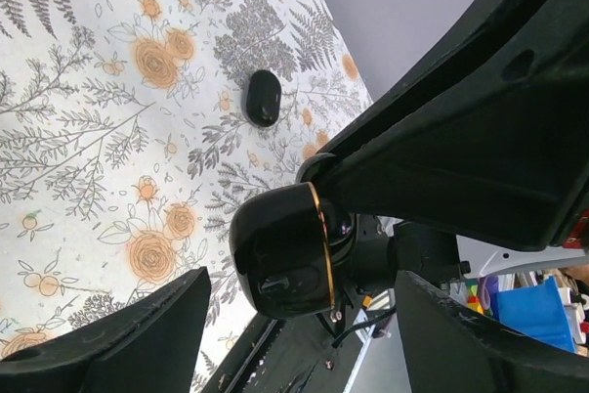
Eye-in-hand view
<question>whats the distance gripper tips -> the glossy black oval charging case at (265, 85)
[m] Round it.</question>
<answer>Roughly 0.35 m</answer>
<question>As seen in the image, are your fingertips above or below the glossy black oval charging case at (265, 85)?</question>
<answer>Below</answer>
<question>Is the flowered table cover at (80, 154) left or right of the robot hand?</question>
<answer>Left</answer>
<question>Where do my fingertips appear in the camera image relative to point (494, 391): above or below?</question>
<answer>Above</answer>
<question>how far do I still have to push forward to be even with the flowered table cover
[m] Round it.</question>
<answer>Roughly 0.15 m</answer>
